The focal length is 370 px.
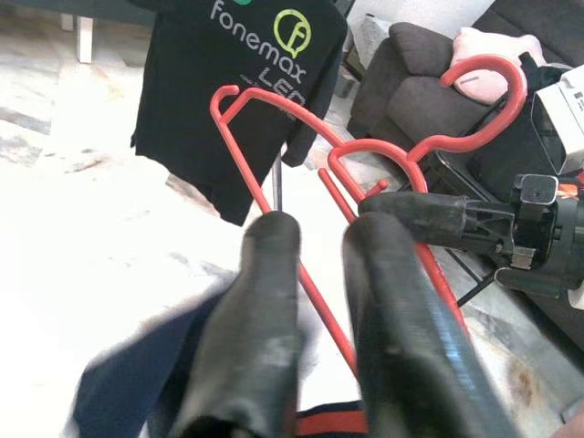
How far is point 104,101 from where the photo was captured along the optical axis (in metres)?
1.296

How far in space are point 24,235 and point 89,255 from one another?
15.0 cm

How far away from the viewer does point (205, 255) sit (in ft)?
3.357

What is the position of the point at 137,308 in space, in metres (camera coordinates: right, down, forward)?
(-0.362, 0.199, 0.850)

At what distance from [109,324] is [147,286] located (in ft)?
0.402

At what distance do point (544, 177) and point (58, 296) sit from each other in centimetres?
90.3

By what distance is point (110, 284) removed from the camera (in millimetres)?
864

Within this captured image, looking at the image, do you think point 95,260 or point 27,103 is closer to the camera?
point 95,260

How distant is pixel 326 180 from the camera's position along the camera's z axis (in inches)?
11.60

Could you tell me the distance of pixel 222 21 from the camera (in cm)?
65.5

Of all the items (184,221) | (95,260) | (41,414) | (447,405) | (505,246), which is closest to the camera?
(447,405)

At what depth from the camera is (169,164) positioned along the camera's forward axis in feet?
2.985

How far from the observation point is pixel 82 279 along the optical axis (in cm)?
84.3

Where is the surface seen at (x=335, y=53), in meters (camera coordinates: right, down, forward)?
(0.074, -0.301, 0.649)

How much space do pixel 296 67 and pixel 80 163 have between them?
0.742 meters

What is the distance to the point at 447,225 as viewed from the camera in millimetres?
219

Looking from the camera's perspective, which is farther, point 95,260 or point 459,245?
point 95,260

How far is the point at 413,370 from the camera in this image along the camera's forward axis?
0.068 m

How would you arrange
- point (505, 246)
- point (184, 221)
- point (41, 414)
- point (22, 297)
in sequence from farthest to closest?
point (184, 221), point (22, 297), point (41, 414), point (505, 246)

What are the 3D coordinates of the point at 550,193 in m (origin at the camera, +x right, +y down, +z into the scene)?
(0.136, -0.016, 0.193)

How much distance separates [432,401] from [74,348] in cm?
85.7

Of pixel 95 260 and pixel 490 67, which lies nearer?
pixel 490 67

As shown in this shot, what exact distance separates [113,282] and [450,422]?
3.062ft
